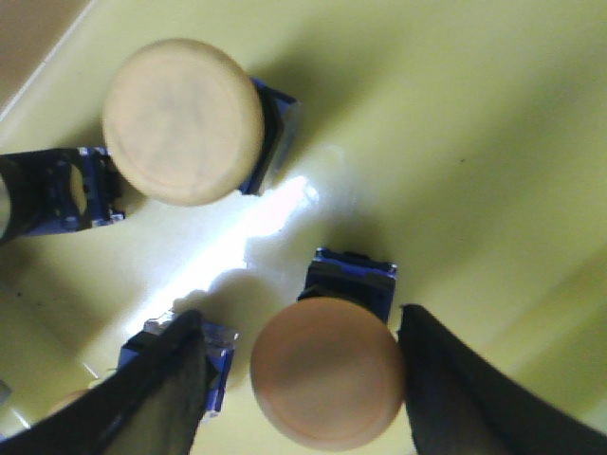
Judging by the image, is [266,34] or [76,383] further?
[76,383]

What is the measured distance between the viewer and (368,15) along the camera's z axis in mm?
175

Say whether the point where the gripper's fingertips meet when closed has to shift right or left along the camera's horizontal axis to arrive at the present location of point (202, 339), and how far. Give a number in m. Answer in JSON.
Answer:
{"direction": "left", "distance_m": 0.025}

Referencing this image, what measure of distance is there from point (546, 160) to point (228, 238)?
0.13m

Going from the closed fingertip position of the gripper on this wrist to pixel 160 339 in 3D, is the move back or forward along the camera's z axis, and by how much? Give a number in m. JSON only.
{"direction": "back", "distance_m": 0.021}

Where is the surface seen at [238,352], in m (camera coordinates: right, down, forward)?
(-0.026, 0.057, 0.198)

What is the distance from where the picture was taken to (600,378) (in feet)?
0.53

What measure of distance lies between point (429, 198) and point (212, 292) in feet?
0.32

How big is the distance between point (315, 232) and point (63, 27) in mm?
130

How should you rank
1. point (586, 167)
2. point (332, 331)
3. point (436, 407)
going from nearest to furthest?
point (436, 407) < point (332, 331) < point (586, 167)

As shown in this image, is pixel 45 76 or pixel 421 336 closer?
pixel 421 336

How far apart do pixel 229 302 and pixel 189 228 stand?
1.39 inches

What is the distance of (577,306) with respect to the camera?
0.18 m

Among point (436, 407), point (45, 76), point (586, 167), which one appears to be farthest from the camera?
point (45, 76)

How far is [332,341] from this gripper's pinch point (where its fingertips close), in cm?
0.8

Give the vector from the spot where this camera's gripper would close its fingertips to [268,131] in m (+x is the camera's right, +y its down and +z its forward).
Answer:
(-0.013, -0.060, 0.037)

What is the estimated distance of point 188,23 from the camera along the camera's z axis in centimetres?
18.4

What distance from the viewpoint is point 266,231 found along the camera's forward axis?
191mm

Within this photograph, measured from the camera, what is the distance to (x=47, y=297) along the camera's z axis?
0.21 meters

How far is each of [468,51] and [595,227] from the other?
80 millimetres

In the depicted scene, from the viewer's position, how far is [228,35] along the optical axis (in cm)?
18.3

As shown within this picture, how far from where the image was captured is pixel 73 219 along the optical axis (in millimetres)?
157

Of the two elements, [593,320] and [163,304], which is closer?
[593,320]

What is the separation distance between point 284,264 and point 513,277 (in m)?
0.09

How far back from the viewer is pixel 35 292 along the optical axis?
0.21 metres

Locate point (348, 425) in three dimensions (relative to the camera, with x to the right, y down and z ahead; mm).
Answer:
(11, 49, 110)

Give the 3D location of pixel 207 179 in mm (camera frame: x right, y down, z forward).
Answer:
(-23, -9, 114)
